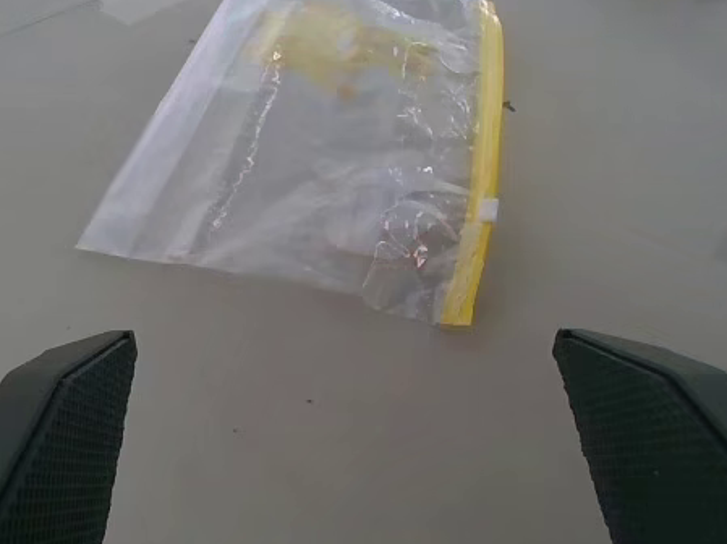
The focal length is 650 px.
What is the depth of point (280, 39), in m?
0.308
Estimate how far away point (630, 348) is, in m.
0.086
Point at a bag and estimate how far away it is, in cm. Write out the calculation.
Pixel: (324, 136)
Edge pixels: (165, 96), (499, 166)
Size in the image = sqrt((499 - 165)**2 + (166 - 96)**2) = 341 px
Physical size ~ 14.3 cm
Depth = focal length * physical size / size in the image = 650 * 14.3 / 341 = 27.3 cm
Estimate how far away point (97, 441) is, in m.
0.083
